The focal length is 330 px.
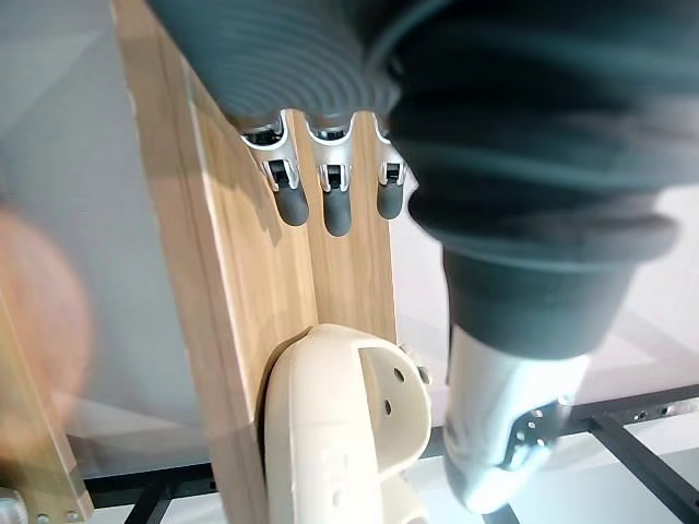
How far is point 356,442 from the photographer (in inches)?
4.17

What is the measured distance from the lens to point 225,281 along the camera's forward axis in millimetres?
107

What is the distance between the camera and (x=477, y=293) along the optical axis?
0.063 meters

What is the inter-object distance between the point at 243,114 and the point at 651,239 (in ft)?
0.272

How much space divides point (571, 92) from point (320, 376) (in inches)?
4.89

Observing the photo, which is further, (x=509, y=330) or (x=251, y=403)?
(x=251, y=403)

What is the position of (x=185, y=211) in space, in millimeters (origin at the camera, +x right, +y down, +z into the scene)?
(-52, -18, 99)

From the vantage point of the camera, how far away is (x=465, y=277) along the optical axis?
0.064 m

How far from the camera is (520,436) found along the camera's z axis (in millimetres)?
73

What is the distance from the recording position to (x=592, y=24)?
0.036 meters

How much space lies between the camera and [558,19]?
3.7cm

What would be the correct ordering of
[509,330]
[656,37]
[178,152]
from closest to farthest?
[656,37] < [509,330] < [178,152]

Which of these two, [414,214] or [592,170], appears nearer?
[592,170]

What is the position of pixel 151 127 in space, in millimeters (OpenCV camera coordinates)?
(-57, -39, 91)

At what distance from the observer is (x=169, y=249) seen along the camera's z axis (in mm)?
105

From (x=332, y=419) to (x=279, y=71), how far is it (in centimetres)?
10.3

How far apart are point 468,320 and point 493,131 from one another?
0.037m

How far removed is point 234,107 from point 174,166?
0.035 m

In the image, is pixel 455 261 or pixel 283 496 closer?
pixel 455 261

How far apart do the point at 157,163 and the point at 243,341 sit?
0.063 metres

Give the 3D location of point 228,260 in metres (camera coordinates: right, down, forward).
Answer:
(-0.042, -0.003, 0.107)

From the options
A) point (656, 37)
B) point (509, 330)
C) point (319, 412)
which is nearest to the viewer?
point (656, 37)

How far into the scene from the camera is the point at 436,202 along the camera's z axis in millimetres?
61
